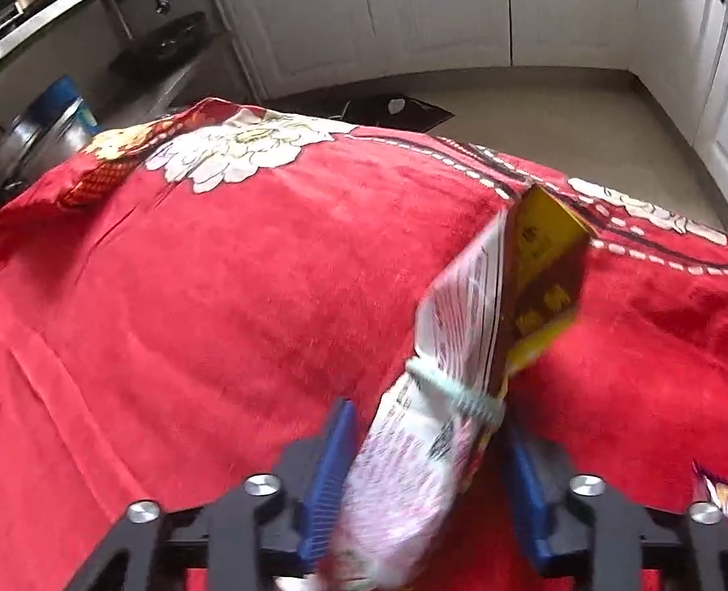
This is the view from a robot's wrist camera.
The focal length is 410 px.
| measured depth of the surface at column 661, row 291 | 4.8 inches |
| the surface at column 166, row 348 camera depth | 5.9 inches |
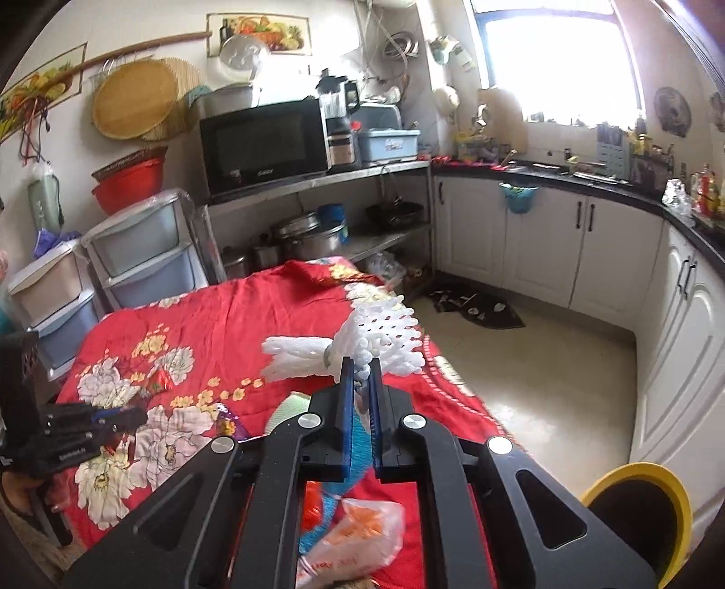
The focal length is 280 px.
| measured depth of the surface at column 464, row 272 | 60.9 inches |
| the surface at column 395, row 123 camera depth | 53.3 inches |
